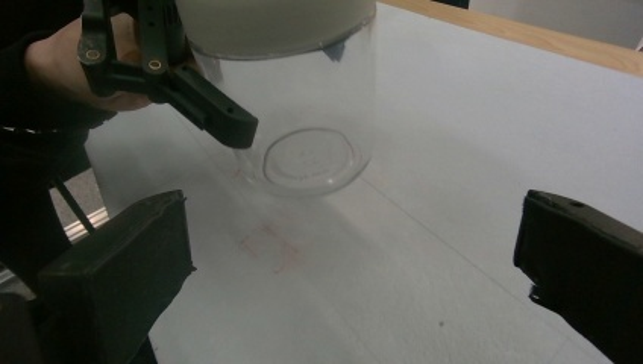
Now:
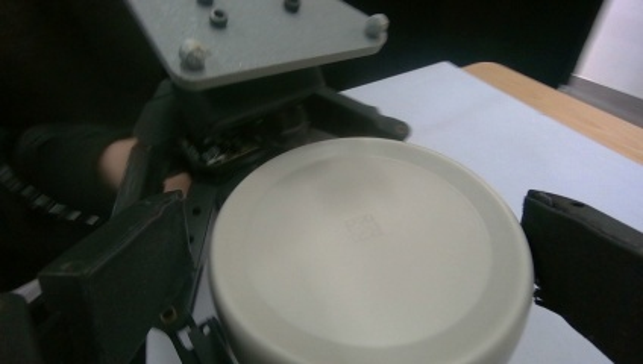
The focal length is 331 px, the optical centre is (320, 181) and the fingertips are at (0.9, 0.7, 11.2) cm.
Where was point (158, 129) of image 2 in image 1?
out of view
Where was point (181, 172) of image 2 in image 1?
[122, 11]
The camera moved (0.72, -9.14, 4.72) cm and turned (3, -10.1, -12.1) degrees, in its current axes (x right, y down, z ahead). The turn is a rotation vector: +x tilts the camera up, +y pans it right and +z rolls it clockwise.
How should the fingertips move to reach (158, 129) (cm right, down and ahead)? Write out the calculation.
Same point in image 1: out of view, so can't triangulate
Estimated depth ≈ 13.2 cm
Right of the camera = (x − centre x) × depth ÷ focal length = (158 − 320) × 13.2 ÷ 331 = -6.5 cm
Down from the camera = (y − centre y) × depth ÷ focal length = (129 − 181) × 13.2 ÷ 331 = -2.1 cm
Offset = (right, down, depth) − fingertips = (-6.5, -2.1, 13.2) − (0.9, 0.7, 11.2) = (-7.4, -2.8, 2.0) cm
If I closed now, would that point be between the fingertips? no
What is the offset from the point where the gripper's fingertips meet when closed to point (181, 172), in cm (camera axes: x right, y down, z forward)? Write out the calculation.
Same point in image 1: (122, 11)
Lens distortion: small
Corrected for the turn = (122, 11) rotated by (-3, 10.1, 12.1) degrees = (231, 16)
Shift in y = 16 − 172 = -156 px
Pixels from centre = 16 − 181 = -165 px
Depth = (focal length × move down − pixels from centre × move ahead) ÷ shift = (331 × (-9.14) − (-165) × 4.72) ÷ (-156) = (-3025.34 − (-778.8)) ÷ (-156) = -2246.54 ÷ (-156) = 14.4 cm
Right of the camera = (x − centre x) × depth ÷ focal length = (181 − 320) × 14.4 ÷ 331 = -6.0 cm
Down from the camera = (y − centre y) × depth ÷ focal length = (172 − 181) × 14.4 ÷ 331 = -0.4 cm
Offset = (right, down, depth) − fingertips = (-6.0, -0.4, 14.4) − (0.9, 0.7, 11.2) = (-6.9, -1.1, 3.2) cm
If I closed now, would that point be between the fingertips? no
